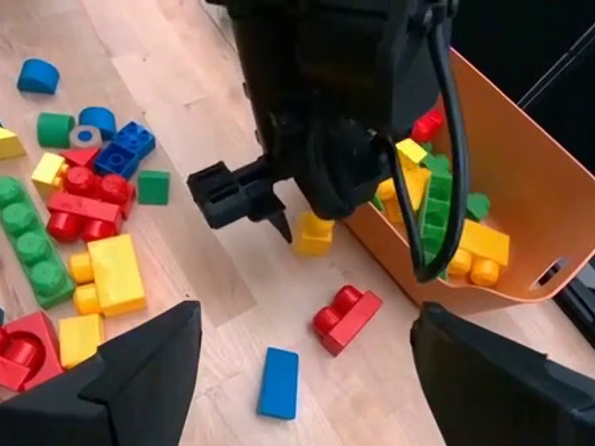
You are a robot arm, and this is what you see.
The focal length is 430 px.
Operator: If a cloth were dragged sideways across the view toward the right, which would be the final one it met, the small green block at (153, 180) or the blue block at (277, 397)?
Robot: the blue block
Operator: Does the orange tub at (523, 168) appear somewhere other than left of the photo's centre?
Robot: yes
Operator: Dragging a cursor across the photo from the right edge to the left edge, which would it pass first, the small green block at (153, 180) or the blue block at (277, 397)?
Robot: the blue block
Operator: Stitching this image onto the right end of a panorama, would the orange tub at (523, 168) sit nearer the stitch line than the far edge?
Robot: no
